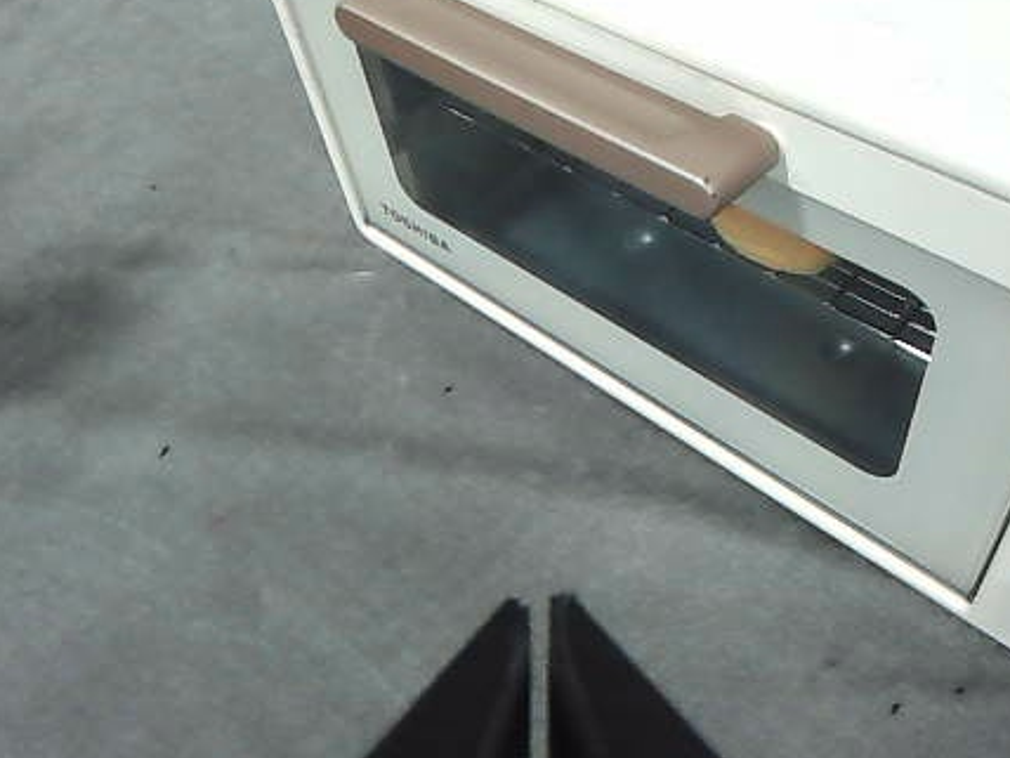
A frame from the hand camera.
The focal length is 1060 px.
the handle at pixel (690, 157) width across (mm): 24
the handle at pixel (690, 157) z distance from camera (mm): 249
